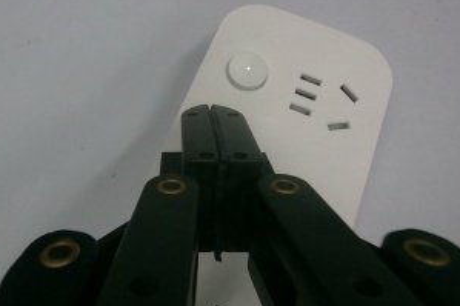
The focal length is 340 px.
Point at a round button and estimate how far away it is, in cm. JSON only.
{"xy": [245, 71], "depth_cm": 12.3}
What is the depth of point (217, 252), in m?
0.087
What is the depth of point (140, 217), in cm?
6.4
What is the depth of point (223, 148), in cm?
8.5
